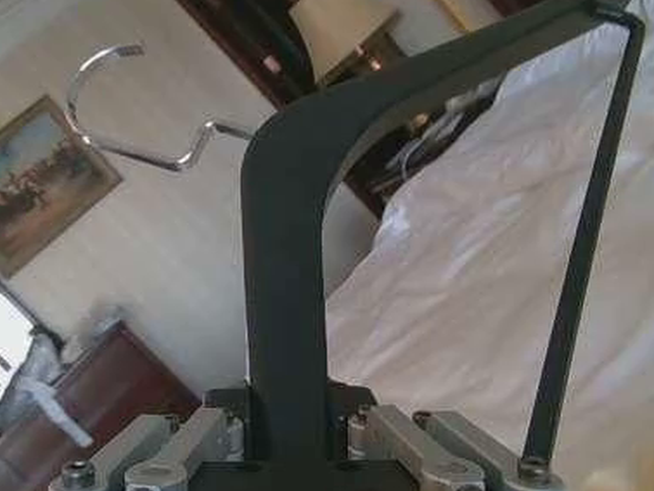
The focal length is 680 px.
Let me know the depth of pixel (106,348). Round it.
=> 118 in
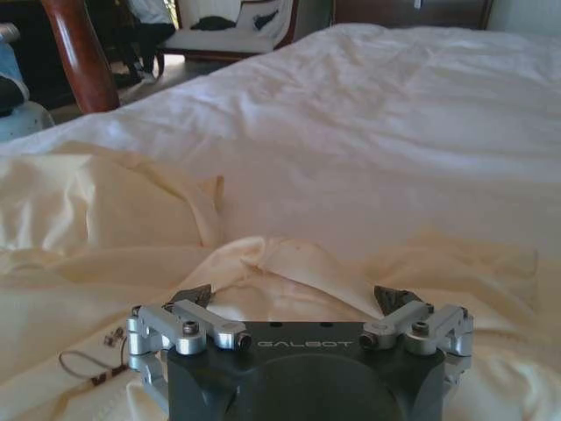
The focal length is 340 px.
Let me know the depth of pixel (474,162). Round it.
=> 17 in
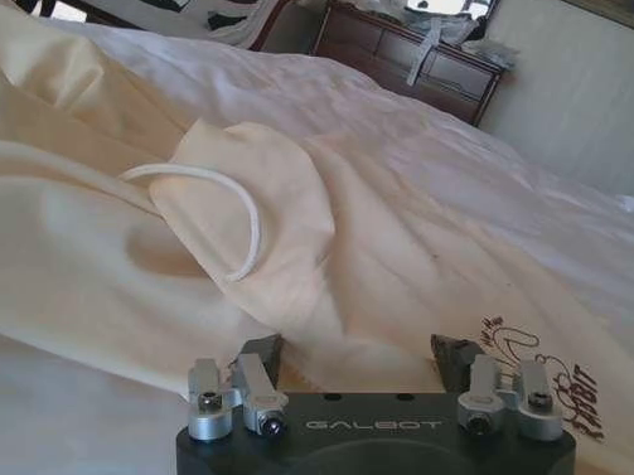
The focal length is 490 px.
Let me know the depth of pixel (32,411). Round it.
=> 7 in
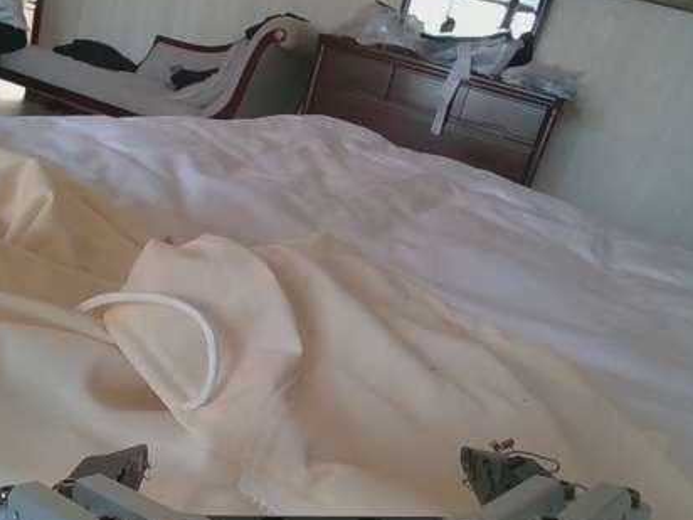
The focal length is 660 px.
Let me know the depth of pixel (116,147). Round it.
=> 31 in
